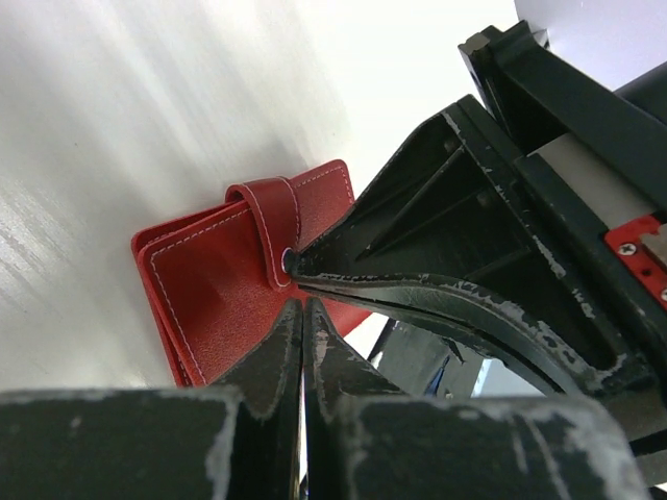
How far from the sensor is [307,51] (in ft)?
0.682

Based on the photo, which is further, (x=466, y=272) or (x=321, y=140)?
(x=321, y=140)

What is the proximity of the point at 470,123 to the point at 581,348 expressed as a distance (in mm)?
70

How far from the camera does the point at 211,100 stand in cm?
16.5

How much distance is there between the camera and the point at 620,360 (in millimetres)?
76

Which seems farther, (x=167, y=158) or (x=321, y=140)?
(x=321, y=140)

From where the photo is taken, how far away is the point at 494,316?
0.321ft

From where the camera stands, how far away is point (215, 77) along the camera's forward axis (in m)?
0.167

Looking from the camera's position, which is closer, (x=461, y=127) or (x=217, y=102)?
(x=461, y=127)

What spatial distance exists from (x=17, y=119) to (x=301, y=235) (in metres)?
0.098

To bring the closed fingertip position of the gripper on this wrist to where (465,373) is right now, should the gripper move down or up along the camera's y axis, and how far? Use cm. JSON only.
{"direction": "down", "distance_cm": 6.7}

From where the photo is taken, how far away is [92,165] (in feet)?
0.431

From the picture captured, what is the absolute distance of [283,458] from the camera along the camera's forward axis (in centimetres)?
5.1

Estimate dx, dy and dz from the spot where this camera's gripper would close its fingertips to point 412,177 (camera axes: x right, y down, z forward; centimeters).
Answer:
(3.6, -4.4, 0.5)

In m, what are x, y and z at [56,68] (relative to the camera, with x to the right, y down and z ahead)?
(-0.079, -0.052, 0.124)

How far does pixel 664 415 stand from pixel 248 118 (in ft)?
0.517

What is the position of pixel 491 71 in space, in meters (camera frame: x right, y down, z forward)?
(0.042, -0.048, 0.122)

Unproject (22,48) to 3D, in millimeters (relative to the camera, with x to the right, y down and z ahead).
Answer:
(-85, -55, 117)

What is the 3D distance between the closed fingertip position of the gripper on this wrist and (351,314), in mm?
59

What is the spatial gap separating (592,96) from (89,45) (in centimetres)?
13.6

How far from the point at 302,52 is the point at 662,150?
16.0 cm

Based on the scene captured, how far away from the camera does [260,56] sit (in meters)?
0.185

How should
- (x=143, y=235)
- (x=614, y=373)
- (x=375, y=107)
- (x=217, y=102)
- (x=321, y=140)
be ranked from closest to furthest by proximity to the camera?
(x=614, y=373), (x=143, y=235), (x=217, y=102), (x=321, y=140), (x=375, y=107)

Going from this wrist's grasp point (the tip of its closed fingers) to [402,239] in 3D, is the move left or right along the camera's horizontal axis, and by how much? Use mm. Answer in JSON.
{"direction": "right", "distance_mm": 31}

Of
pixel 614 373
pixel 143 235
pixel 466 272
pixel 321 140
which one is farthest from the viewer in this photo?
pixel 321 140

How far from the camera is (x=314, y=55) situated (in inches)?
8.29

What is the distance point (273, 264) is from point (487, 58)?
9.3cm
